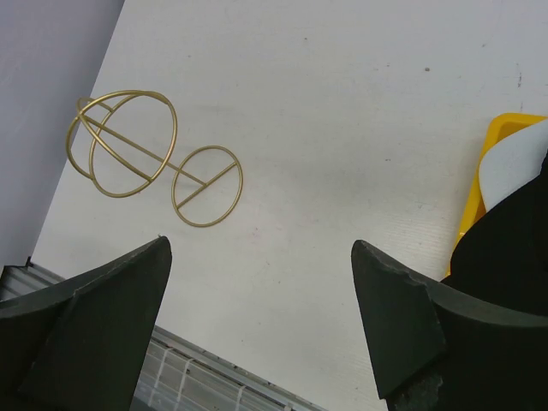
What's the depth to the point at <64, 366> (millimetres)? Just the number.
76

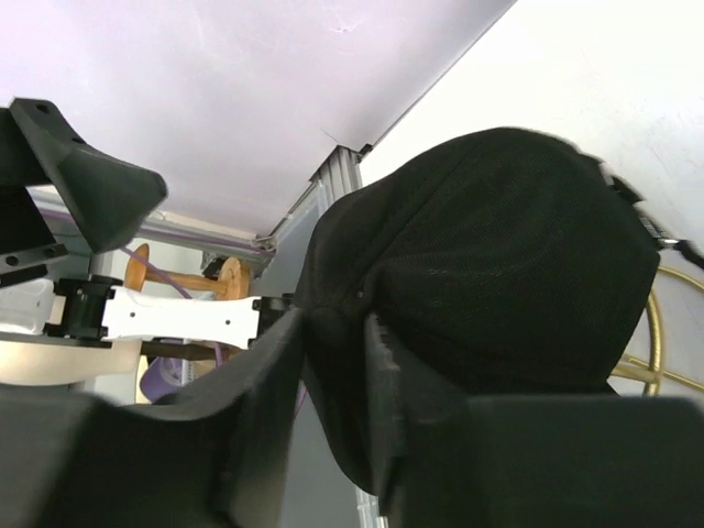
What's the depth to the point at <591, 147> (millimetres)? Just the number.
384

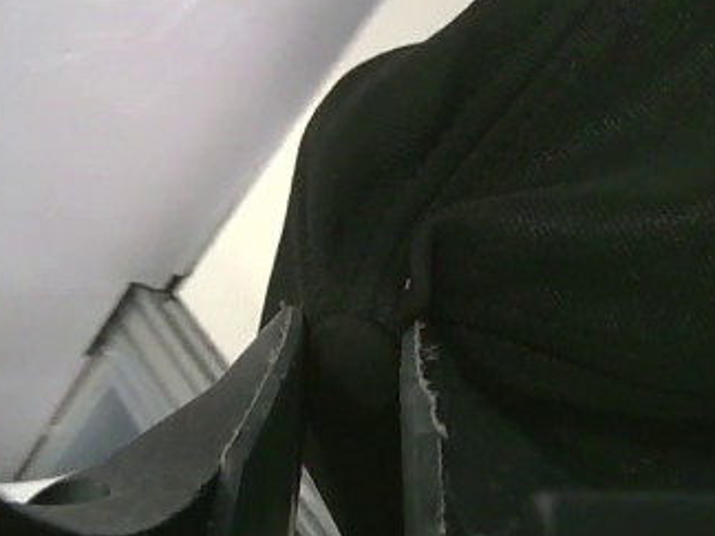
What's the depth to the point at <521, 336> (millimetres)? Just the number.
154

